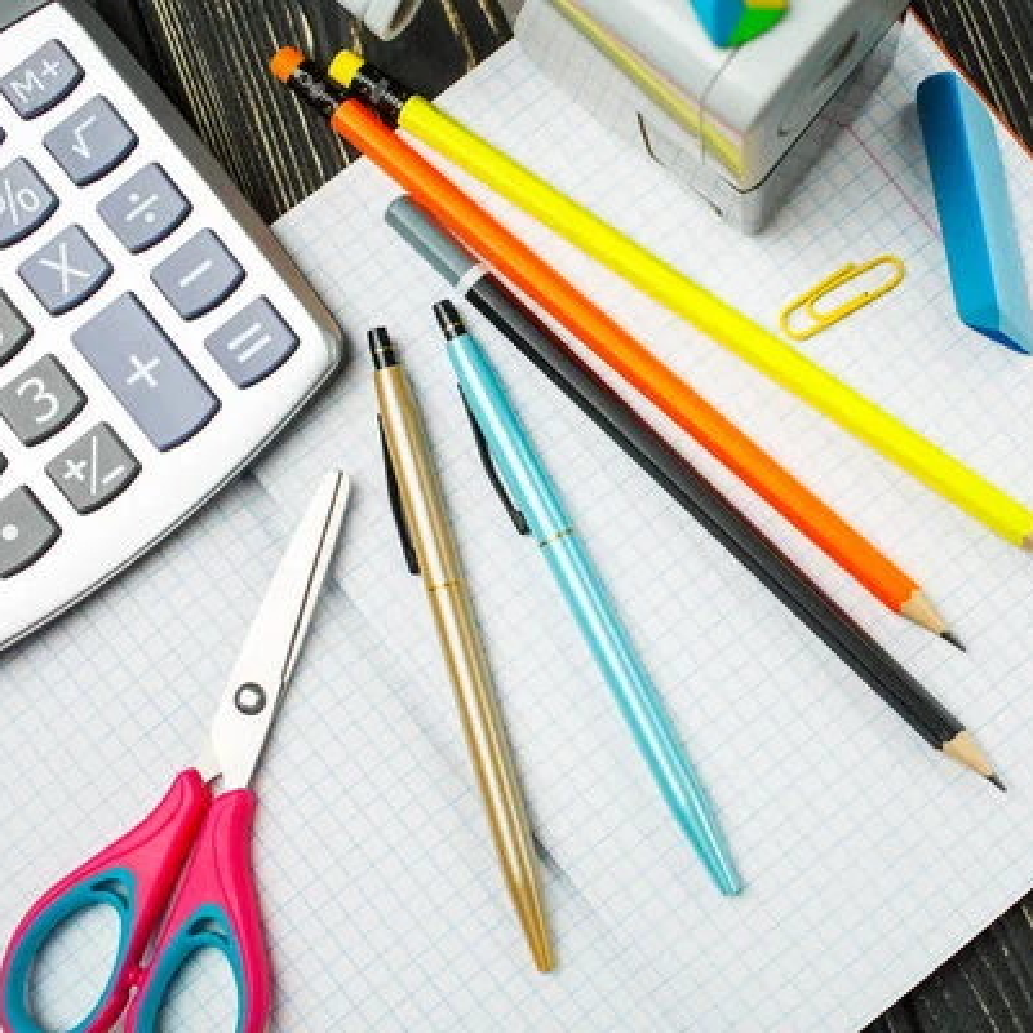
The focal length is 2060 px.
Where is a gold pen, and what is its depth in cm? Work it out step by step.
Position in the image: (458, 639)
Edges: (375, 329), (546, 969)
Apparent size = √((546 - 375)² + (969 - 329)²) = 662 px
Physical size ≈ 13.7 cm
Distance from the camera = focal length · physical size / apparent size = 2060 · 13.7 / 662 = 42.6 cm
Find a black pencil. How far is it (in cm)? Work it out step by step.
Position in the image: (690, 491)
Edges: (391, 207), (1000, 786)
Apparent size = √((1000 - 391)² + (786 - 207)²) = 840 px
Physical size ≈ 17.3 cm
Distance from the camera = focal length · physical size / apparent size = 2060 · 17.3 / 840 = 42.4 cm
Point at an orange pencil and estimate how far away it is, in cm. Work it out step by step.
Position in the image: (610, 342)
Edges: (275, 58), (956, 641)
Apparent size = √((956 - 275)² + (641 - 58)²) = 896 px
Physical size ≈ 18.6 cm
Distance from the camera = focal length · physical size / apparent size = 2060 · 18.6 / 896 = 42.8 cm
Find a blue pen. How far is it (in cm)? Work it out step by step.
Position in the image: (584, 592)
Edges: (440, 303), (734, 892)
Apparent size = √((734 - 440)² + (892 - 303)²) = 658 px
Physical size ≈ 13.6 cm
Distance from the camera = focal length · physical size / apparent size = 2060 · 13.6 / 658 = 42.6 cm
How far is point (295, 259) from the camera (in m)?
0.437
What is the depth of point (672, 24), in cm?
37.6
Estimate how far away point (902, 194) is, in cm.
43.8
